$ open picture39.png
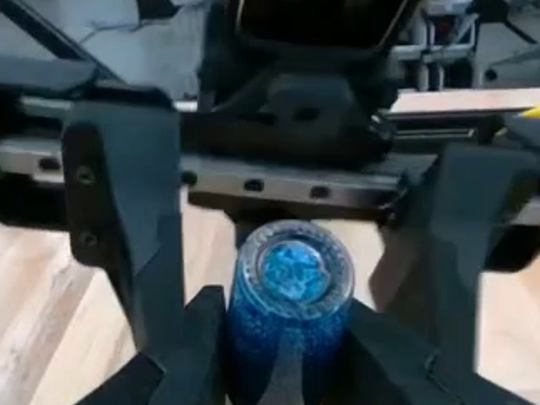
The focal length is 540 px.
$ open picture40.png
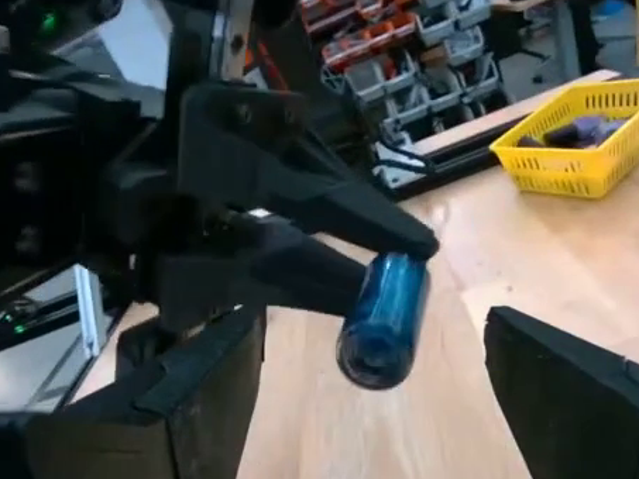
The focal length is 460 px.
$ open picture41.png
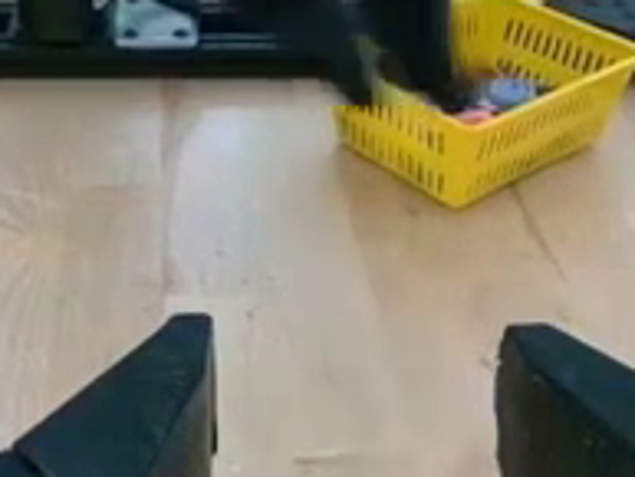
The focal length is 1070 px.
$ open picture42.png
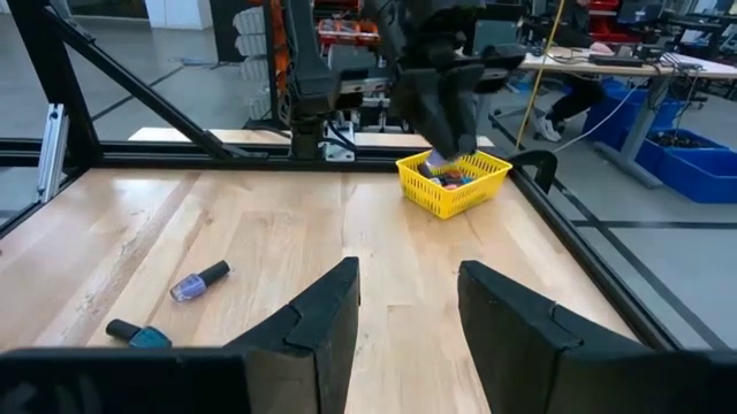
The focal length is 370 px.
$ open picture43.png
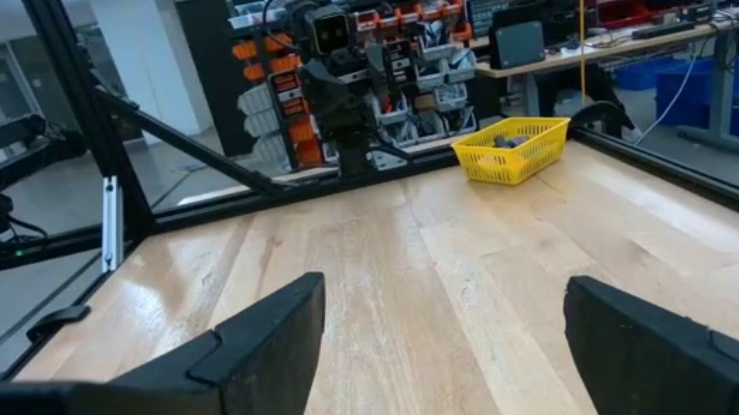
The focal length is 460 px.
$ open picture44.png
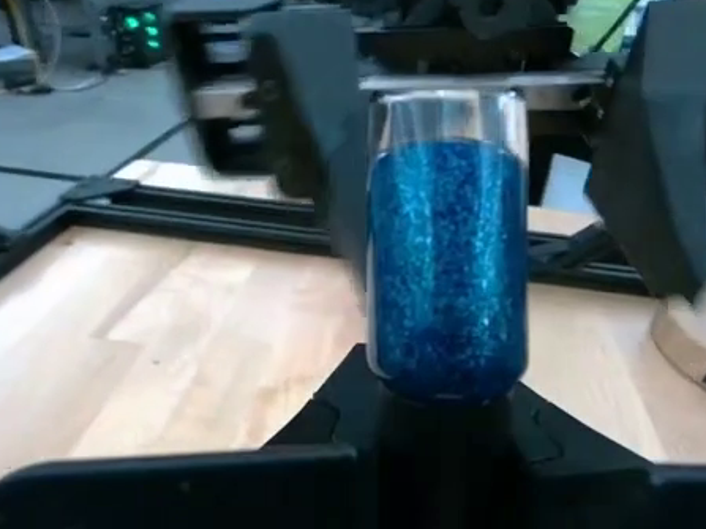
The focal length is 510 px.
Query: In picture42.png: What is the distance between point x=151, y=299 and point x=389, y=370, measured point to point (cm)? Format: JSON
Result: {"result_cm": 25.7}
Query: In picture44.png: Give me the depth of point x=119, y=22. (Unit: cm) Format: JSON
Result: {"result_cm": 414.7}
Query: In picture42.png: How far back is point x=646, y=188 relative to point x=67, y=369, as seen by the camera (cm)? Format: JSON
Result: {"result_cm": 251.6}
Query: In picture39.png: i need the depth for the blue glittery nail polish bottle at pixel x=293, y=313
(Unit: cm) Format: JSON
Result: {"result_cm": 7.5}
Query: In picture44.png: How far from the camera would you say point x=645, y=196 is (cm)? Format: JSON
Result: {"result_cm": 11.4}
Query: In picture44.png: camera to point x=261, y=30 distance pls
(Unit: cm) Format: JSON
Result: {"result_cm": 13.0}
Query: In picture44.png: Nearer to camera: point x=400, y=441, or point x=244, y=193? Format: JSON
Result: {"result": "point x=400, y=441"}
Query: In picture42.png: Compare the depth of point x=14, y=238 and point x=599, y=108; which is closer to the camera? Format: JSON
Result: {"result": "point x=14, y=238"}
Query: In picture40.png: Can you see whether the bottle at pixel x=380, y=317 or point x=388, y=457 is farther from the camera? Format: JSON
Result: {"result": "point x=388, y=457"}
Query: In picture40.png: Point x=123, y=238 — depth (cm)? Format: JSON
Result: {"result_cm": 13.8}
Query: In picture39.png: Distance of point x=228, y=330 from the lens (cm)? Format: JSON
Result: {"result_cm": 8.5}
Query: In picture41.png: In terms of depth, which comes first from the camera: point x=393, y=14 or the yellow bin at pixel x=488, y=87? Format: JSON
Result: {"result": "point x=393, y=14"}
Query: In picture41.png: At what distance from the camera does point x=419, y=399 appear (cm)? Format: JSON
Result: {"result_cm": 43.3}
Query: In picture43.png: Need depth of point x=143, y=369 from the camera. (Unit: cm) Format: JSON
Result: {"result_cm": 6.3}
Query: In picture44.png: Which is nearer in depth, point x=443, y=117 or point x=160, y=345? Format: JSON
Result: {"result": "point x=443, y=117"}
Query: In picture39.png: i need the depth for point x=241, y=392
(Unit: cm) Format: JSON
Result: {"result_cm": 8.6}
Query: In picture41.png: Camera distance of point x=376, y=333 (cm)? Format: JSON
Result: {"result_cm": 46.2}
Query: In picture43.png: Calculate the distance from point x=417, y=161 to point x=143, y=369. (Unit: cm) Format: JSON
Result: {"result_cm": 69.4}
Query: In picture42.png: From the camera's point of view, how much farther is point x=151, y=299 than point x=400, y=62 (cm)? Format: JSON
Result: {"result_cm": 5.5}
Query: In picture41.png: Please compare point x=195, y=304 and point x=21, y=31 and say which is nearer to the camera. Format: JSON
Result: {"result": "point x=195, y=304"}
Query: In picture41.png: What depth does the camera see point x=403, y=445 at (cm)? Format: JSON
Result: {"result_cm": 41.0}
